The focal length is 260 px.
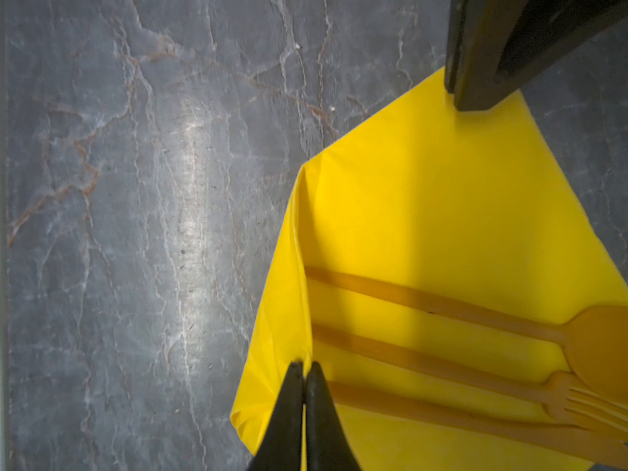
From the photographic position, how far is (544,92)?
0.14 metres

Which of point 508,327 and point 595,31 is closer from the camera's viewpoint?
point 595,31

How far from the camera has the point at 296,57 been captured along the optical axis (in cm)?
13.0

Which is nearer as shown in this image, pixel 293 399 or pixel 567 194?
pixel 293 399

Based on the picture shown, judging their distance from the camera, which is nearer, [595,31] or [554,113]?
[595,31]

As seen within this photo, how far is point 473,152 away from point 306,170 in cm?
8.3

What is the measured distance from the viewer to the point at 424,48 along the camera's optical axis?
13.3 cm

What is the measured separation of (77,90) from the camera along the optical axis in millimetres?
126

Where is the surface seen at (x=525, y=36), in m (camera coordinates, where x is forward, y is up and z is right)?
(0.091, 0.064, 0.072)

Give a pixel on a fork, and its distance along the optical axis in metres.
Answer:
(594, 407), 0.137 metres

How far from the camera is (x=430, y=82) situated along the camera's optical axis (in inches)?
5.19

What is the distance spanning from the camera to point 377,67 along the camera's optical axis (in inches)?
5.19

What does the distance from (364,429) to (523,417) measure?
8.0cm

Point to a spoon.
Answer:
[622, 346]

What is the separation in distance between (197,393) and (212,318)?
38 mm

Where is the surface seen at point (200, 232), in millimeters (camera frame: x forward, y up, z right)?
(132, 2, -58)

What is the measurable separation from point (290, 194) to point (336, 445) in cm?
9.7

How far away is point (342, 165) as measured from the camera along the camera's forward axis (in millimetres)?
132

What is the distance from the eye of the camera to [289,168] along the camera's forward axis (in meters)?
0.13
